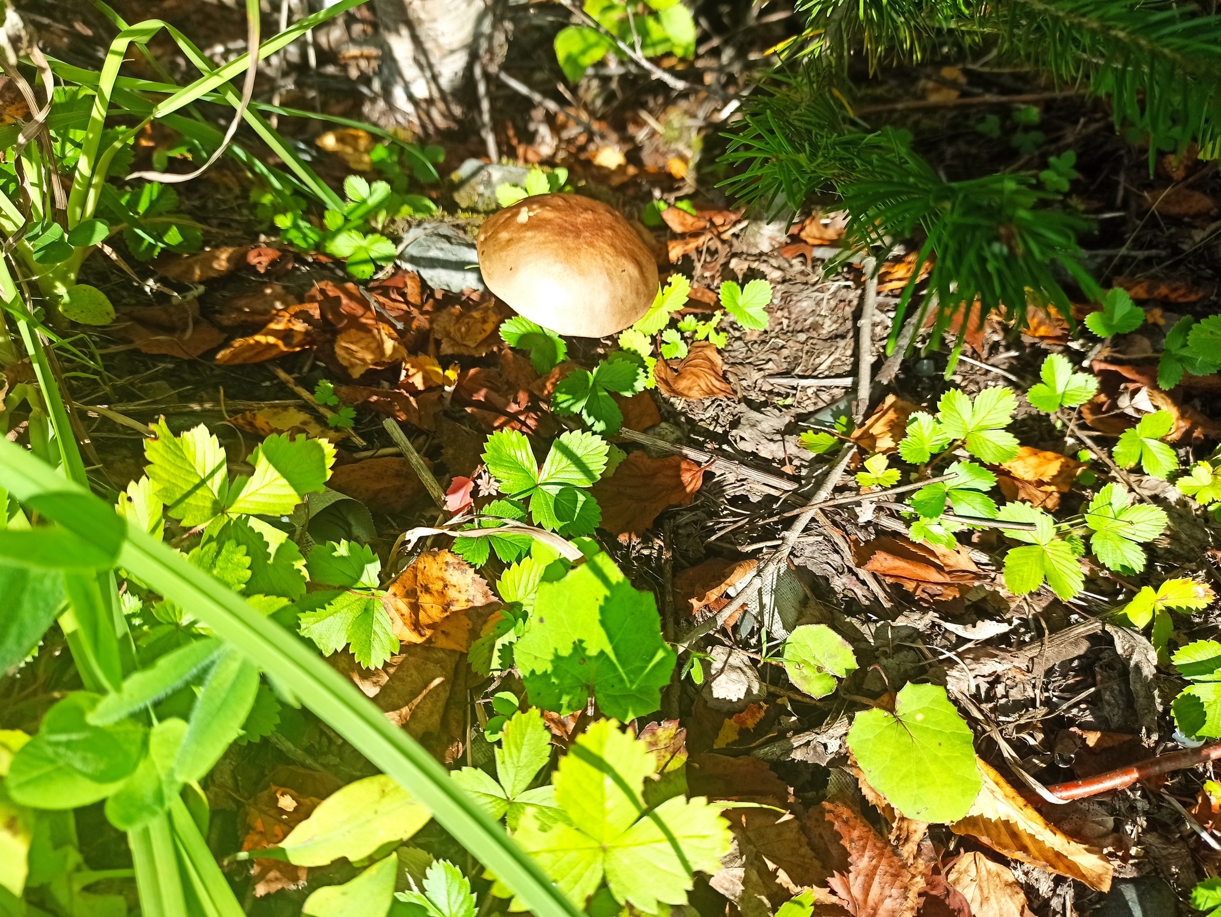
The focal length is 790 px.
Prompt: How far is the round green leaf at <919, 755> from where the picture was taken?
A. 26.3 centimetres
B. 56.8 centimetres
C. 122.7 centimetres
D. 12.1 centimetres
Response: A

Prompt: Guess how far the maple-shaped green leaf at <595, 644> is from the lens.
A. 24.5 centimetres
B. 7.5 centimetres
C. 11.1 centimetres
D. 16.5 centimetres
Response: A

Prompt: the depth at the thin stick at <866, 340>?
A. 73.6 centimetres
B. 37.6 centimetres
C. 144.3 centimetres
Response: B

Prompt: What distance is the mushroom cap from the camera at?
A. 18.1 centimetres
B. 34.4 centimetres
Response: B

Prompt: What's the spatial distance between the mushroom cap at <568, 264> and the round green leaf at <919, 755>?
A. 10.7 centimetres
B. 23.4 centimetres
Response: B

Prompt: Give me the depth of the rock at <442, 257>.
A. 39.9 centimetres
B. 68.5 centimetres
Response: A

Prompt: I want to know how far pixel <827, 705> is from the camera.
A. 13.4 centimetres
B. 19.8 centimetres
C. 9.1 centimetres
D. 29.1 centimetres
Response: D

